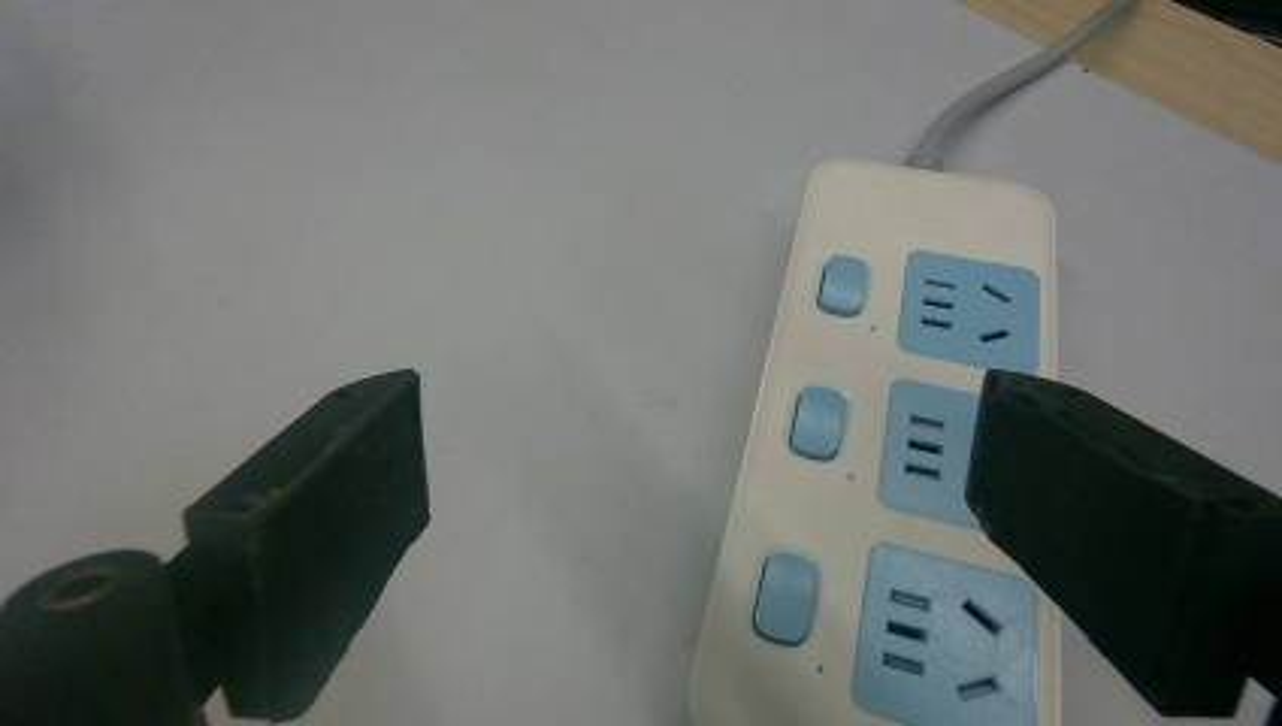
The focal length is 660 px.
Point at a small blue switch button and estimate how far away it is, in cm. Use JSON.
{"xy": [817, 418], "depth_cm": 15.8}
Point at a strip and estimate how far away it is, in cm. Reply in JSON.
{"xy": [890, 455], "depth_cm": 15.2}
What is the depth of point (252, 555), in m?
0.061
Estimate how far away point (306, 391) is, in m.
0.211
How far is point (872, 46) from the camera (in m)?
0.272
